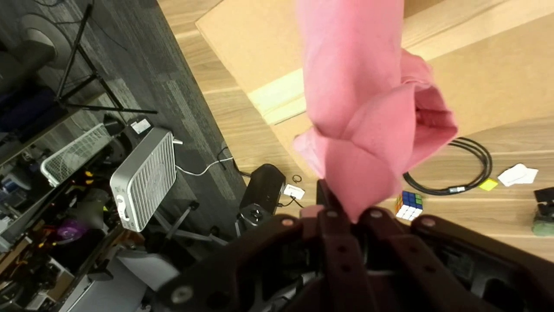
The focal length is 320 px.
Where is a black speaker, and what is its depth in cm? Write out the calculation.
Location: (263, 190)
Edges: (246, 190), (278, 202)
Size in pixels = √((278 − 246)² + (202 − 190)²) = 34 px
Physical size ≈ 10.6 cm
Distance from the camera = focal length × physical size / size in pixels = 320 × 10.6 / 34 = 99.8 cm
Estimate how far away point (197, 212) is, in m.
2.634
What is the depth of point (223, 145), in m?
2.039
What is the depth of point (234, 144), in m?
0.996
